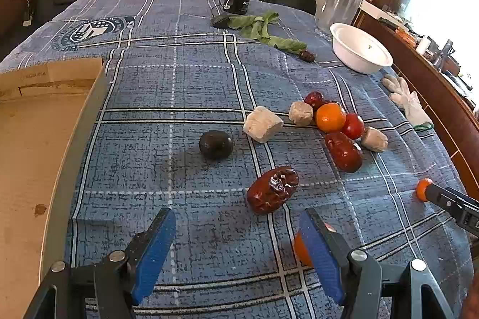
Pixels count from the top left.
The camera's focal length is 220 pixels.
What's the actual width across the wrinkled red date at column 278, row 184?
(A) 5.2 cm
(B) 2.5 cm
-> B
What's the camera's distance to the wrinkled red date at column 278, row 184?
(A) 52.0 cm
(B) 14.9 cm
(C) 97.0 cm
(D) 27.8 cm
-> B
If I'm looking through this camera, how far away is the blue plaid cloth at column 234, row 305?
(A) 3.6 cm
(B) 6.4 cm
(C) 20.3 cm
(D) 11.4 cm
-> D
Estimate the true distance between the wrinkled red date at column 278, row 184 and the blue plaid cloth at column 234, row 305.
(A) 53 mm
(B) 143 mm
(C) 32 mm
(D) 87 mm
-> D
